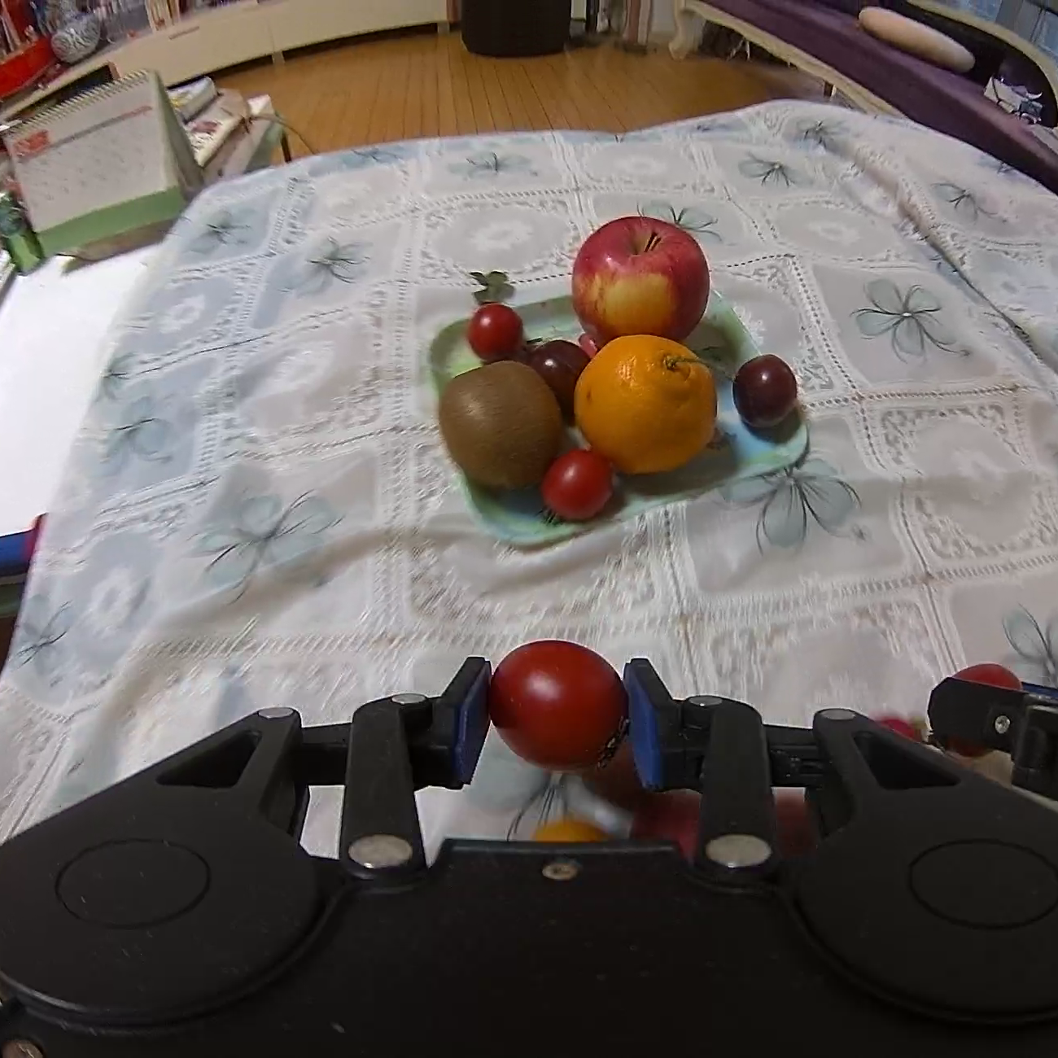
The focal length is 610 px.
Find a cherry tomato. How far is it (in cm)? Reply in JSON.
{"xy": [557, 705], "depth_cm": 13.1}
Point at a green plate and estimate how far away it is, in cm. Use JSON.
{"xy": [789, 444], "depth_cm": 31.8}
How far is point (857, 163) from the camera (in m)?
0.51
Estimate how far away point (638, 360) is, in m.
0.26
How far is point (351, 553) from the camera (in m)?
0.27
